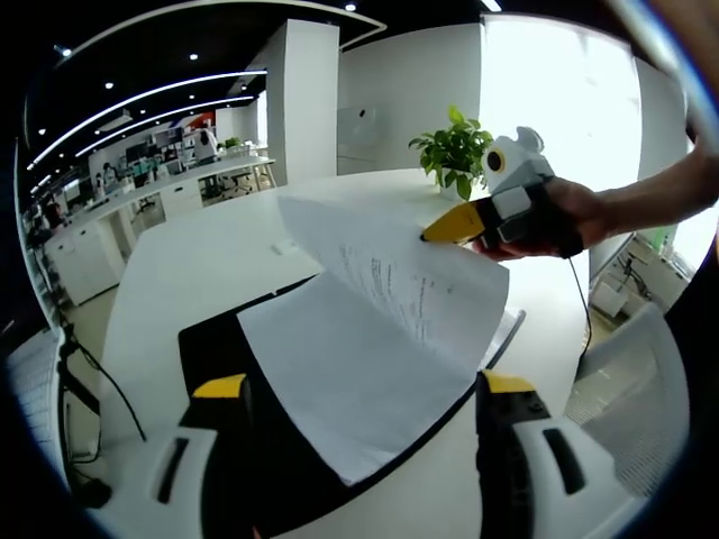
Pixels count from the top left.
Next, the distance between the spot at pixel (225, 93) and the spot at pixel (299, 100). Give it in metres.
approx. 4.84 meters
Check: the spot at pixel (299, 100) nearer than 1.2 meters to camera? Answer yes or no.
no
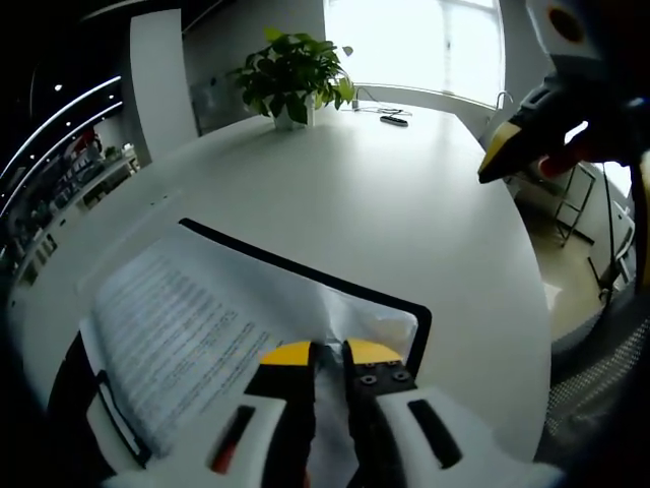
Next, the distance between the spot at pixel (395, 354) and the spot at pixel (343, 92). Give it in metres.
approx. 0.73 meters
Check: the spot at pixel (398, 79) nearer than 0.71 meters to camera? Answer yes or no.
no
